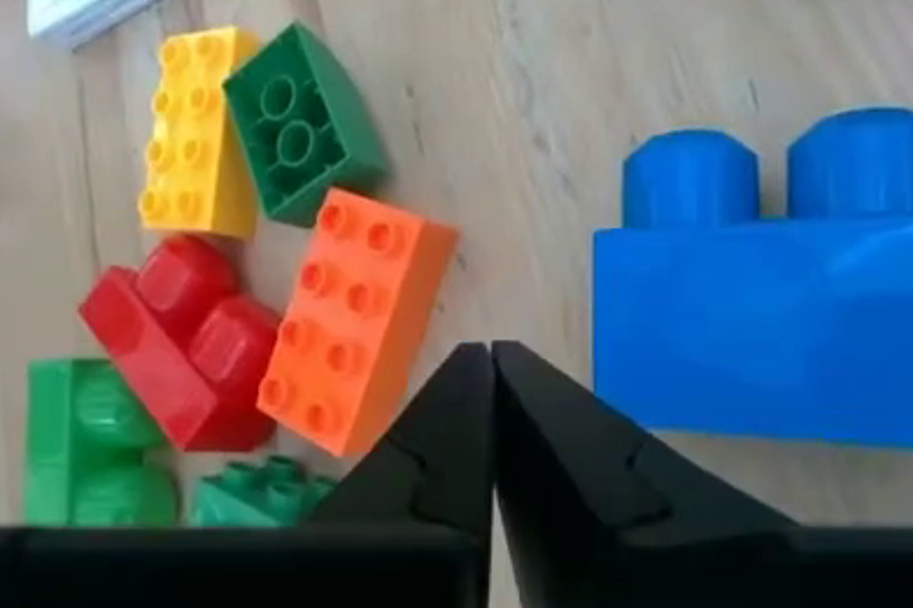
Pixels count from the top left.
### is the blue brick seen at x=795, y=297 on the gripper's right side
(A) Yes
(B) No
A

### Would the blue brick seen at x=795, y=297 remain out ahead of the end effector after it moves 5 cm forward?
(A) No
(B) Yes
A

